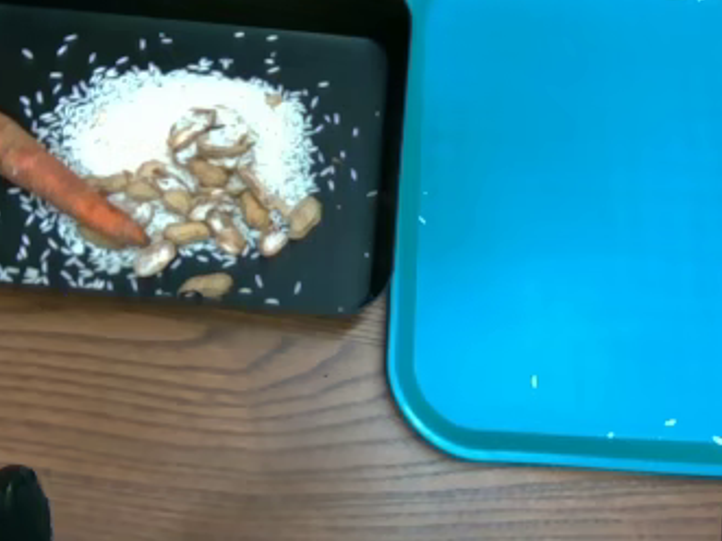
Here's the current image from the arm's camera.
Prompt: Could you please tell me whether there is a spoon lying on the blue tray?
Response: No, there isn't.

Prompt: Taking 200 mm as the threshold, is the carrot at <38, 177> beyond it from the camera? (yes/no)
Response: Yes

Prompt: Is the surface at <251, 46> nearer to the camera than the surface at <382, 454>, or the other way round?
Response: The surface at <382, 454>

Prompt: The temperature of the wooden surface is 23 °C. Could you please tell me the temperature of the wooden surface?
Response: The wooden surface is at 23 °C.

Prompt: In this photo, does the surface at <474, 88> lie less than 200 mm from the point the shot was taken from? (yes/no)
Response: No

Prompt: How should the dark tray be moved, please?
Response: Keep it level and move it slowly so that the loose contents don't spill.

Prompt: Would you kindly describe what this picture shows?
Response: A dark tray holding a heap of white rice-like grains, peanut-like pieces and an orange carrot-shaped object sits beside a bright blue tray with a few stray grains, on a wooden surface.

